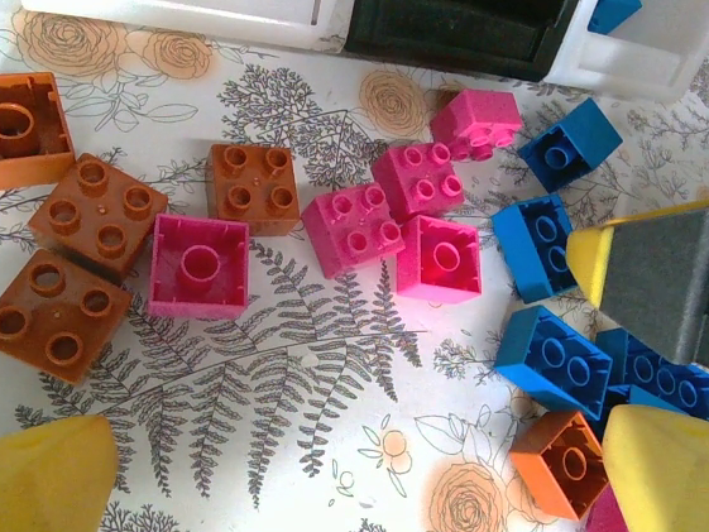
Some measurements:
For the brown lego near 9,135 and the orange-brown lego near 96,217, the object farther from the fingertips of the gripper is the brown lego.
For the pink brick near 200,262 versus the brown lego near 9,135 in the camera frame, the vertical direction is down.
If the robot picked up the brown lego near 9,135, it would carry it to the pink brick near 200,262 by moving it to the right in the frame.
